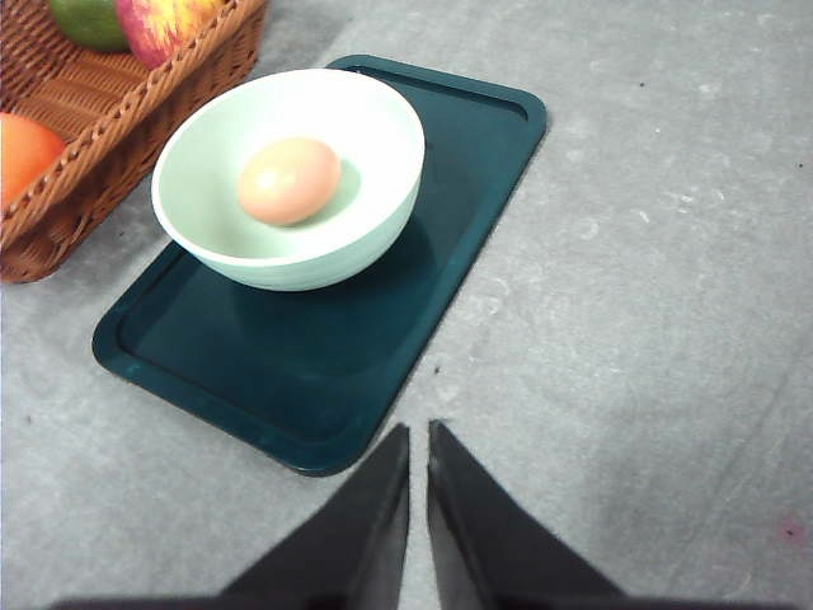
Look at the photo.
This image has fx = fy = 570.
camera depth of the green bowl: 25.0 cm.
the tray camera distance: 29.0 cm.
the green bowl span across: 12.7 cm.
